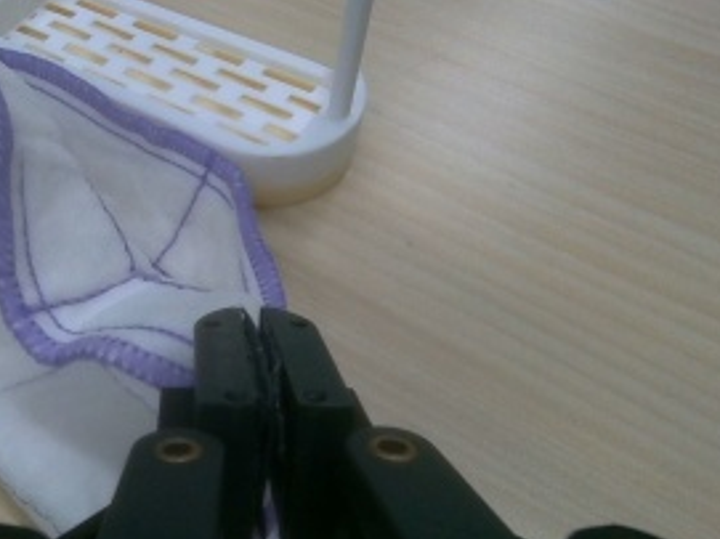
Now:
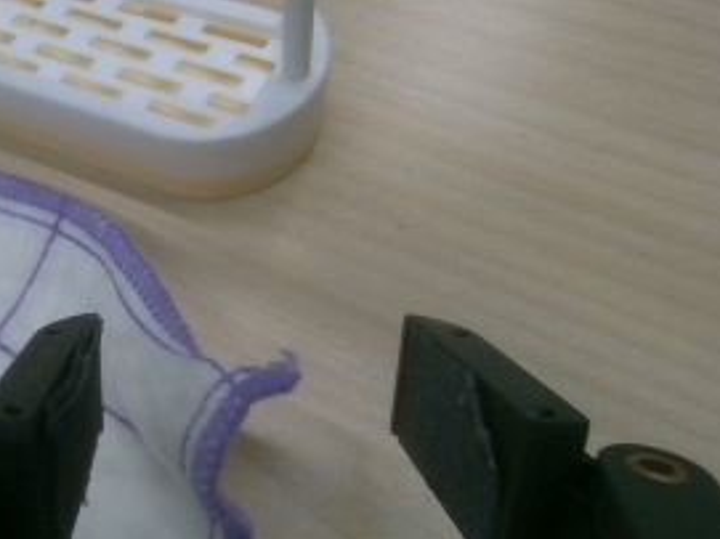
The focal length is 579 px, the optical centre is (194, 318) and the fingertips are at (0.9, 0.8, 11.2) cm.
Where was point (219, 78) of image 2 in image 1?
[273, 111]
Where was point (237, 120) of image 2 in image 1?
[287, 145]
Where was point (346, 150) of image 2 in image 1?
[369, 180]
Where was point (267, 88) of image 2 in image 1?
[312, 123]
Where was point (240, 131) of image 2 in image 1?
[289, 152]
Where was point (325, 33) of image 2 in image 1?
[364, 87]
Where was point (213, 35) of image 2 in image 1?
[271, 78]
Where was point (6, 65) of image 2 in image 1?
[100, 79]
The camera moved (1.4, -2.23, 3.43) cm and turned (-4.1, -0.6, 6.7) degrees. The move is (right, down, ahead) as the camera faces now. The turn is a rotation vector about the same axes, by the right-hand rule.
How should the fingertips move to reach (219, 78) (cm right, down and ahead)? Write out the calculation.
Match in image 1: (273, 111)
Lens distortion: small
Without the rotation = (273, 111) rotated by (4.1, 0.6, -6.7) degrees = (254, 54)
Parallax in x = 254 - 219 = 35 px
Pixels from centre = 254 - 194 = 60 px
Depth = (focal length · move right - pixels from centre · move ahead) / parallax = (579 · 1.4 - 60 · 3.43) / 35 = (810.6 - 205.8) / 35 = 604.8 / 35 = 17.3 cm
Right of the camera = (x - centre x) · depth / focal length = (219 - 194) · 17.3 / 579 = 0.7 cm
Down from the camera = (y - centre y) · depth / focal length = (78 - 318) · 17.3 / 579 = -7.2 cm
Offset = (right, down, depth) - fingertips = (0.7, -7.2, 17.3) - (0.9, 0.8, 11.2) = (-0.2, -8.0, 6.1) cm
Would closing now pinch that exact spot? no
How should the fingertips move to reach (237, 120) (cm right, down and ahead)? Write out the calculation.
Match in image 1: (287, 145)
Lens distortion: small
Without the rotation = (287, 145) rotated by (4.1, 0.6, -6.7) degrees = (272, 88)
Parallax in x = 272 - 237 = 35 px
Pixels from centre = 272 - 194 = 78 px
Depth = (focal length · move right - pixels from centre · move ahead) / parallax = (579 · 1.4 - 78 · 3.43) / 35 = (810.6 - 267.54) / 35 = 543.06 / 35 = 15.5 cm
Right of the camera = (x - centre x) · depth / focal length = (237 - 194) · 15.5 / 579 = 1.2 cm
Down from the camera = (y - centre y) · depth / focal length = (120 - 318) · 15.5 / 579 = -5.3 cm
Offset = (right, down, depth) - fingertips = (1.2, -5.3, 15.5) - (0.9, 0.8, 11.2) = (0.3, -6.1, 4.3) cm
Would closing now pinch that exact spot? no
